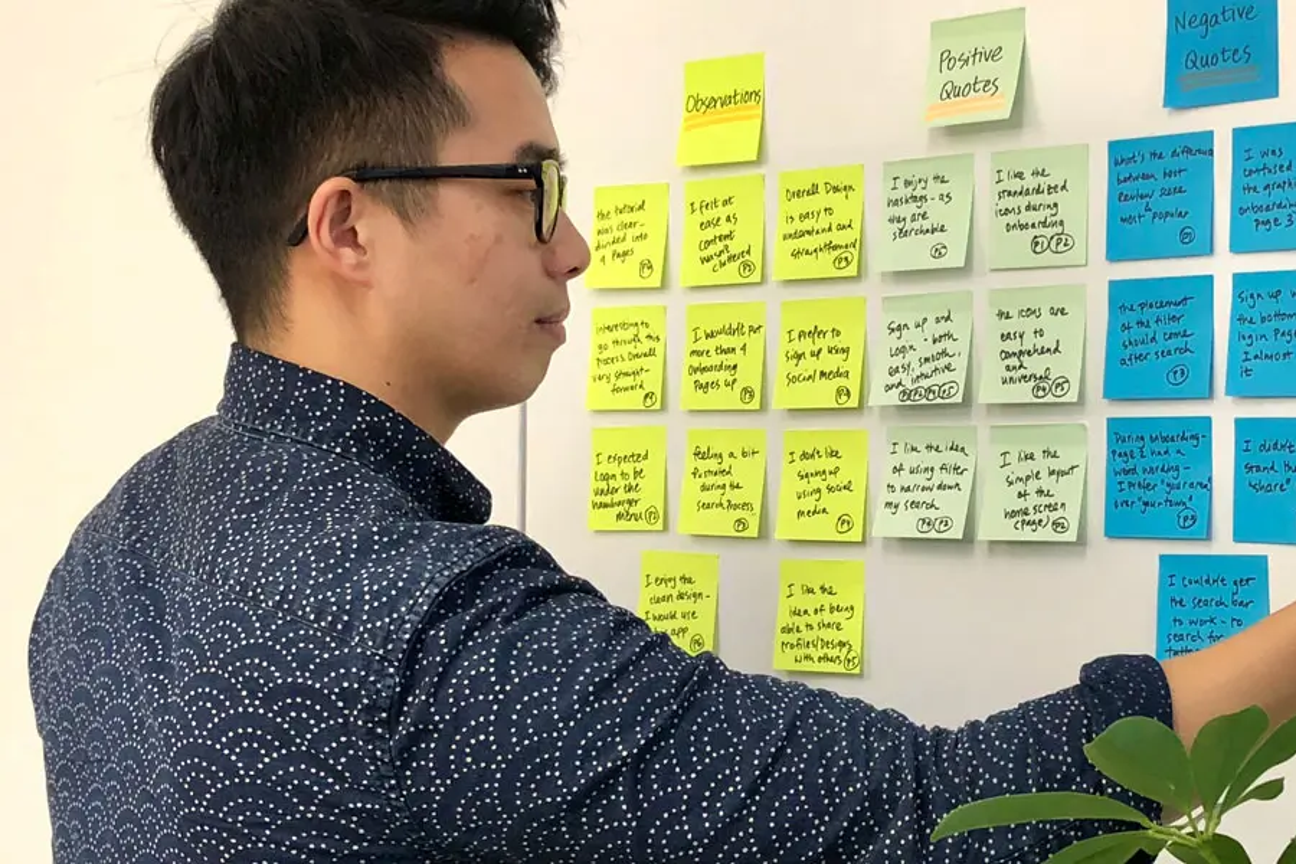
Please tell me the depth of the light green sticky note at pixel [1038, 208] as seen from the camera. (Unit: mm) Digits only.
1302

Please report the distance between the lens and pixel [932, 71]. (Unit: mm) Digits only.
1343

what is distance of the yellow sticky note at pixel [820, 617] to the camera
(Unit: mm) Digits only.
1386

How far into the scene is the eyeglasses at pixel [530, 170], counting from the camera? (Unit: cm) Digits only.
116.1

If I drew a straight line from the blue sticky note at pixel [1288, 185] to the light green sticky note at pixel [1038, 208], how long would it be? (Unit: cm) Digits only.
15.6

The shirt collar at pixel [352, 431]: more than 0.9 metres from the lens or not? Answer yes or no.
yes

